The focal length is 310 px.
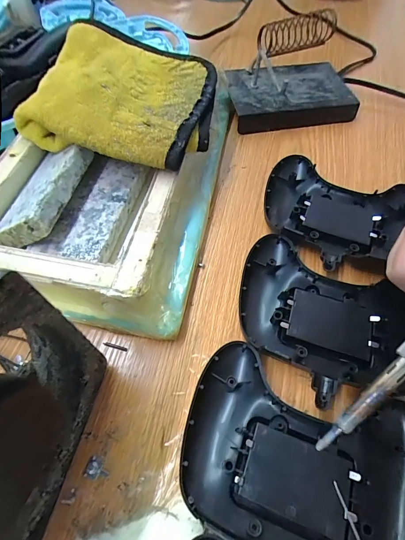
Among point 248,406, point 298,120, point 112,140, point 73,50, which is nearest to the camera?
point 248,406

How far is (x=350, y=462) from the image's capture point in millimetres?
161

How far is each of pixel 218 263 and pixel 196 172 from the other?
0.273 feet

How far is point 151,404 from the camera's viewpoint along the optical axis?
0.19 m

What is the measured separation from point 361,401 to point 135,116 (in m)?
0.23

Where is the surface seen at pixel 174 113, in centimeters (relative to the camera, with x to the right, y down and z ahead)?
(-2.2, -12.1, 24.2)

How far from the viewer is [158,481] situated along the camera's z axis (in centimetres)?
16.7

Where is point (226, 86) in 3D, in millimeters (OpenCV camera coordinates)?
(25, -188, 321)

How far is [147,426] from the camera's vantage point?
18.2 cm

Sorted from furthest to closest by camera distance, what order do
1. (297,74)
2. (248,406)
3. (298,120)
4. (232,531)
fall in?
(297,74)
(298,120)
(248,406)
(232,531)

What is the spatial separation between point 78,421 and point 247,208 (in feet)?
0.65

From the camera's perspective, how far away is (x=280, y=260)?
0.23 meters

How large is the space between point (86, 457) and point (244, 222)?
0.19 meters

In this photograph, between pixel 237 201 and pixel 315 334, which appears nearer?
pixel 315 334

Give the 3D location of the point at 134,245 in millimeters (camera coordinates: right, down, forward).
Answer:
(-43, -15, 197)

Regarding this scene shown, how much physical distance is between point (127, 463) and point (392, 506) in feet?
0.46

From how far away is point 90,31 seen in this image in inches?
10.96

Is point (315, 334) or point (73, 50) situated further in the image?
point (73, 50)

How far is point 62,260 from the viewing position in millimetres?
191

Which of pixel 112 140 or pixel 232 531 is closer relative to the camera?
pixel 232 531

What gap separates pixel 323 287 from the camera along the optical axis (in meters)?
0.22

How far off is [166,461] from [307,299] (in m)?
0.13

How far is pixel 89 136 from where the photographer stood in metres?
0.22
